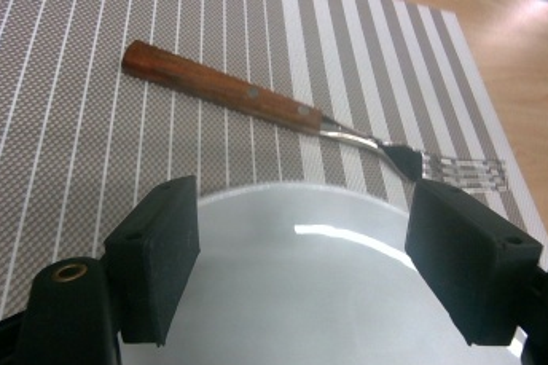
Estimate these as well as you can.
What's the physical length of the brown wooden handle located at (152, 64)? Roughly is fine.
Answer: 102 mm
Measure the width of the brown wooden handle located at (152, 64) from the image. Roughly is fine.
Answer: 14 mm
From where this photo was taken, how far away is the white plate located at (311, 306)? Roughly is fine.
Answer: 142 mm
